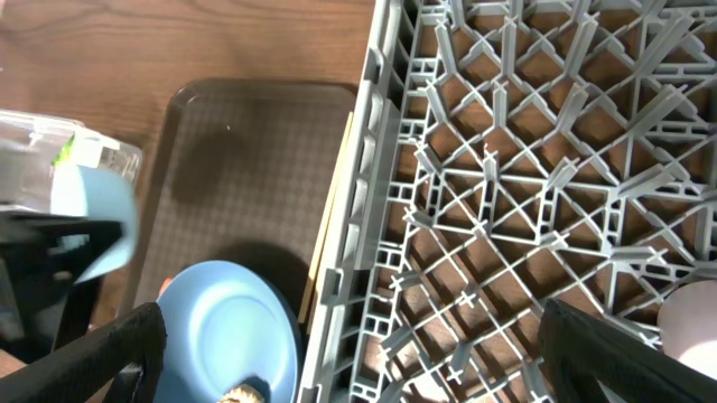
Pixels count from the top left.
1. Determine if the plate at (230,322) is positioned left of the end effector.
yes
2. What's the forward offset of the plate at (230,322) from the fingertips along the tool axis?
~254 millimeters
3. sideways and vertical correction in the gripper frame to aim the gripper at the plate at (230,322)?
left by 148 millimeters, down by 237 millimeters
